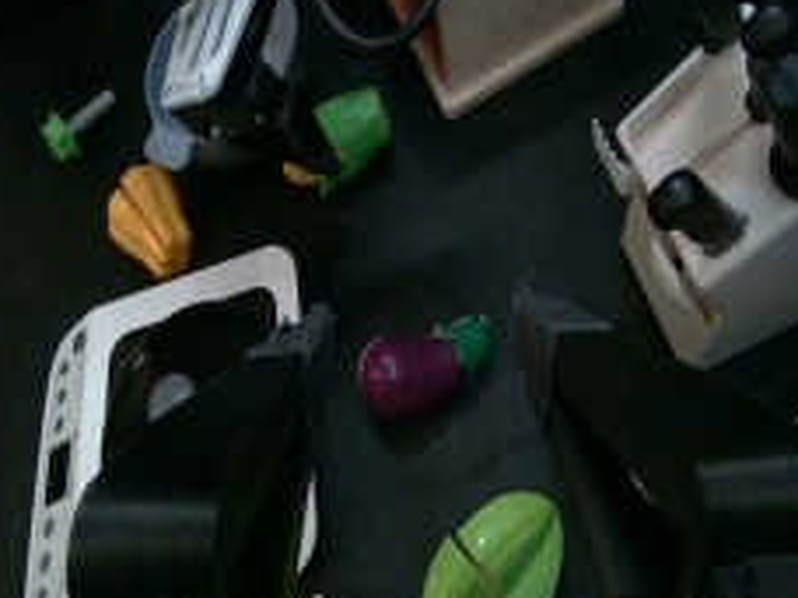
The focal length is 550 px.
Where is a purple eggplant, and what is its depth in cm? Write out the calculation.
Pixel: (400, 375)
Edges: (358, 386), (488, 355)
Size in the image = sqrt((488 - 358)^2 + (386 - 355)^2) = 134 px
Actual size ≈ 7.5 cm
Distance = focal length * actual size / size in the image = 550 * 7.5 / 134 = 30.8 cm
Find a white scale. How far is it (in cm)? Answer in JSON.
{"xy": [75, 424], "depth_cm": 33.1}
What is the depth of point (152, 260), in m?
0.367
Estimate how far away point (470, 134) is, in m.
0.398
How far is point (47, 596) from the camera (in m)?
0.300
